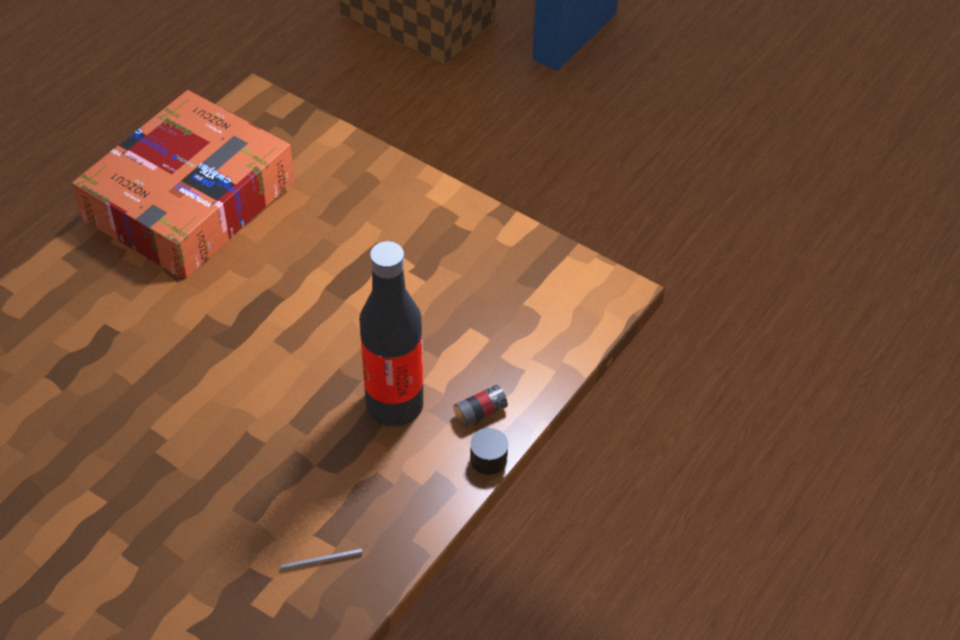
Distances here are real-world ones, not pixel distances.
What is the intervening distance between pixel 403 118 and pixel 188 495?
5.730ft

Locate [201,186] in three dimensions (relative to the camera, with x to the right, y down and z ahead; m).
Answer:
(-0.309, -0.148, 1.627)

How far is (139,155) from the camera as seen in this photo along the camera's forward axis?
1656 millimetres

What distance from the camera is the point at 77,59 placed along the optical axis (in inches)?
125.28

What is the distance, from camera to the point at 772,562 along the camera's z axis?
242.0cm

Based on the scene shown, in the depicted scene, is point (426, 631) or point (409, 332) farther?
point (426, 631)

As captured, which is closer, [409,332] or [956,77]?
[409,332]

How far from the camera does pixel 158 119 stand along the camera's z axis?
169.4 centimetres

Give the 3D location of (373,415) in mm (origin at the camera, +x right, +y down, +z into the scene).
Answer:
(-109, 97, 1498)

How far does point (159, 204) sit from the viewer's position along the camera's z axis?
160.8 cm

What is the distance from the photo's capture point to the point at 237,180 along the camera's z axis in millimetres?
1634

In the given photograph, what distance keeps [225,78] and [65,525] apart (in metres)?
1.880

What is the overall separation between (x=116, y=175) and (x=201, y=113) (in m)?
0.131

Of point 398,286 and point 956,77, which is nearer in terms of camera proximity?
point 398,286

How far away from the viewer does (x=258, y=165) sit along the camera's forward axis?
1649 mm

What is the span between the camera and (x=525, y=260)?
5.398 feet

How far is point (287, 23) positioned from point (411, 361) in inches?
78.89
